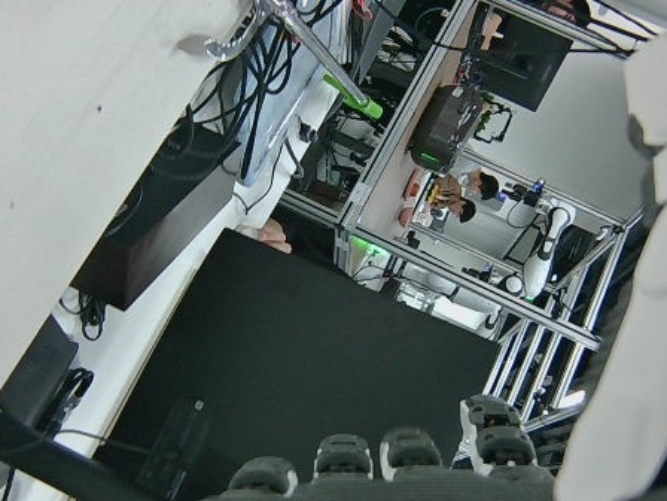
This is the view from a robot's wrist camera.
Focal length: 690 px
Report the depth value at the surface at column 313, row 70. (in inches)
Maybe 42.6 inches.
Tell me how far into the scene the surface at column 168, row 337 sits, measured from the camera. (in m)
0.703 metres.
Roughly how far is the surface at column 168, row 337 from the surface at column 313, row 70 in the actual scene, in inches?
The distance is about 21.4 inches.
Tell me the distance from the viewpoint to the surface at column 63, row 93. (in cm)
Maybe 42.1 centimetres.
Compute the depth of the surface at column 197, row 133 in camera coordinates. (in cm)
It's 71.2 centimetres away.
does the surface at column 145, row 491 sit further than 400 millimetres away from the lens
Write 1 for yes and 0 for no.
1
